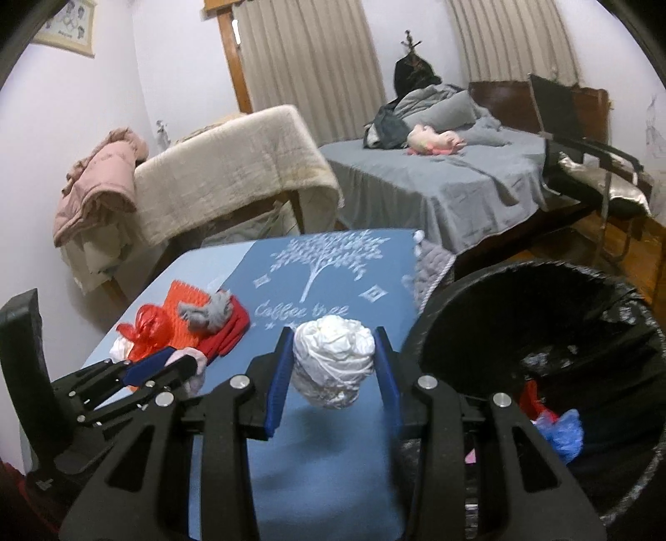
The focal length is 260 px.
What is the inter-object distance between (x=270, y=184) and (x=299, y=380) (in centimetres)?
72.6

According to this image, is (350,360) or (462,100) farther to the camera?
(462,100)

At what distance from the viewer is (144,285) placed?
1.38 meters

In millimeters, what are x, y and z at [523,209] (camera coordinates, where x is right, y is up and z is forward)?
(854, 284, 892)

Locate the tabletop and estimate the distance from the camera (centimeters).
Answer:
(325, 470), 15.8 centimeters

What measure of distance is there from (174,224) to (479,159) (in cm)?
123.1

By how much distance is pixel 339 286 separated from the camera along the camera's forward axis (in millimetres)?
349

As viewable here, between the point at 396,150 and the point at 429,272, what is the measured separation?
116.4cm

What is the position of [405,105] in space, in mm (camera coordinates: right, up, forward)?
(509, 1187, 1480)

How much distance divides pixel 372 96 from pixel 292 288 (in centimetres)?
284.3

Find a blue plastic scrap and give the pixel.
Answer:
(560, 429)

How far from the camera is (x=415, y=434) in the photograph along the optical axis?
0.06 meters

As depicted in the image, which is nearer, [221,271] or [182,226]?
[221,271]

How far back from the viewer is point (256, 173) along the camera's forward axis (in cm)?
71.0

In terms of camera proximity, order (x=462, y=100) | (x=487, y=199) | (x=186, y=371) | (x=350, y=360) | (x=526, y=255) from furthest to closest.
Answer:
(x=462, y=100) > (x=526, y=255) > (x=487, y=199) > (x=186, y=371) > (x=350, y=360)

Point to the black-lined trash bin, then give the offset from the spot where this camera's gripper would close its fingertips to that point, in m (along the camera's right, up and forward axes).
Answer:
[520,316], offset (0.258, -0.024, 0.152)

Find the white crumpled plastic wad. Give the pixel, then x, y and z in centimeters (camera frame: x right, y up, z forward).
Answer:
(333,361), at (0.0, -3.9, 10.8)

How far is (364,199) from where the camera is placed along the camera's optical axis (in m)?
1.27

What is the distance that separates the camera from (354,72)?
6.991 feet

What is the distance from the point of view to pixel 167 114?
5.944ft

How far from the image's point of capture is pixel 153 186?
2.033ft
